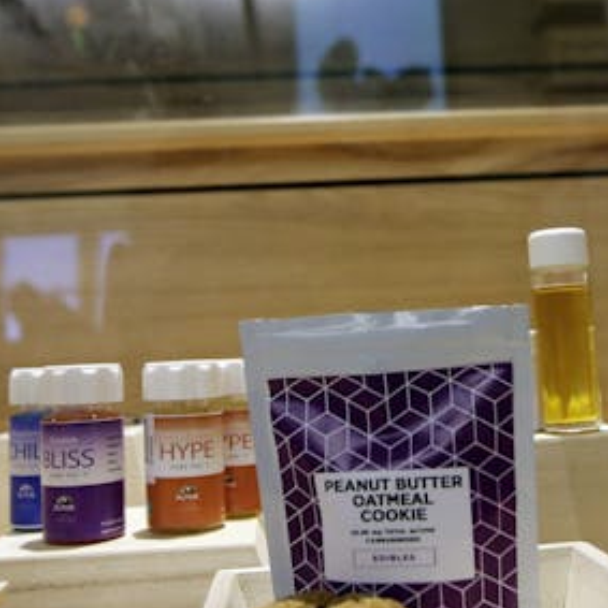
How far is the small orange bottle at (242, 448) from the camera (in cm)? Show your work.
Edge pixels: (236, 359), (243, 519)
True span ~ 13.7 cm
Span in the image = sqrt((243 - 236)**2 + (519 - 359)**2) = 160 px
Focal length ~ 830 px
Depth = focal length * true span / span in the image = 830 * 13.7 / 160 = 71.1 cm
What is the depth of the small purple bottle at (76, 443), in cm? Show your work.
Edge pixels: (79, 363), (83, 546)
True span ~ 13.9 cm
Span in the image = sqrt((83 - 79)**2 + (546 - 363)**2) = 183 px
Depth = focal length * true span / span in the image = 830 * 13.9 / 183 = 63.0 cm
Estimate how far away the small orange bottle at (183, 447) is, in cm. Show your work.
Edge pixels: (182, 360), (188, 534)
True span ~ 13.7 cm
Span in the image = sqrt((188 - 182)**2 + (534 - 360)**2) = 174 px
Depth = focal length * true span / span in the image = 830 * 13.7 / 174 = 65.4 cm
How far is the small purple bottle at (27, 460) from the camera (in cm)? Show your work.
Edge pixels: (24, 367), (25, 533)
True span ~ 13.8 cm
Span in the image = sqrt((25 - 24)**2 + (533 - 367)**2) = 166 px
Depth = focal length * true span / span in the image = 830 * 13.8 / 166 = 69.0 cm
